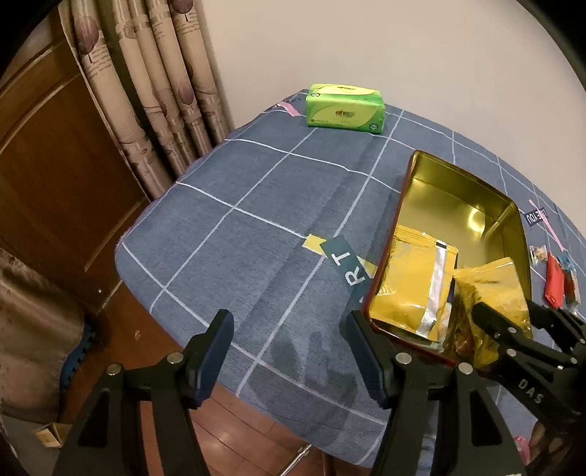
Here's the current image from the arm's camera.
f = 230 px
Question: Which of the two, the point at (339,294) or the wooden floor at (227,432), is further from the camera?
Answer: The wooden floor at (227,432), by depth.

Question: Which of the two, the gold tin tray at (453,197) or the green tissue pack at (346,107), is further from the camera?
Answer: The green tissue pack, by depth.

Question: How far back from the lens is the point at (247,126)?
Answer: 37.8 centimetres or so.

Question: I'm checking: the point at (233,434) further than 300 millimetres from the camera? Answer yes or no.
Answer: yes

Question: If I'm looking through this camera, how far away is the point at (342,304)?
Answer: Close to 19.3 centimetres.

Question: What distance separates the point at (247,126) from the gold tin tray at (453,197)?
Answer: About 37.5 centimetres apart.

